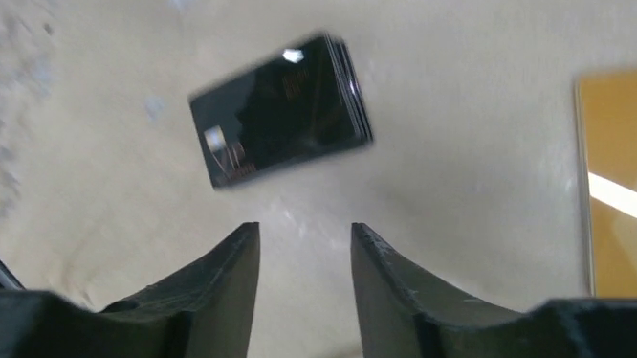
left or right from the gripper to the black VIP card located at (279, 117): left
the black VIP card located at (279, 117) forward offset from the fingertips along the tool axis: 8 cm
